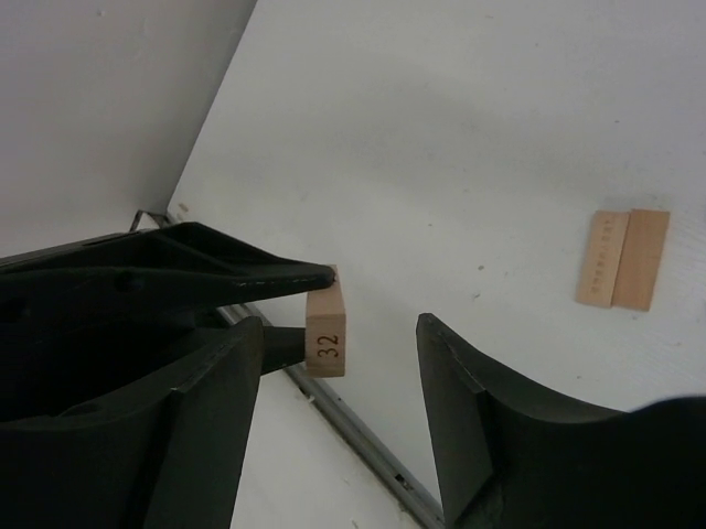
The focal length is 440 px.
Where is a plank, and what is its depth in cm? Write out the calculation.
Position in the image: (599, 272)
Edge pixels: (593, 304), (611, 212)
Apparent size = √((611 − 593)² + (304 − 212)²) = 94 px
Physical size ≈ 7.3 cm
Depth = focal length × physical size / apparent size = 440 × 7.3 / 94 = 34.2 cm
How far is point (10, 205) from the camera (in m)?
0.652
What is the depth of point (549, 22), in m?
0.395
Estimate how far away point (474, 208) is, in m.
0.418
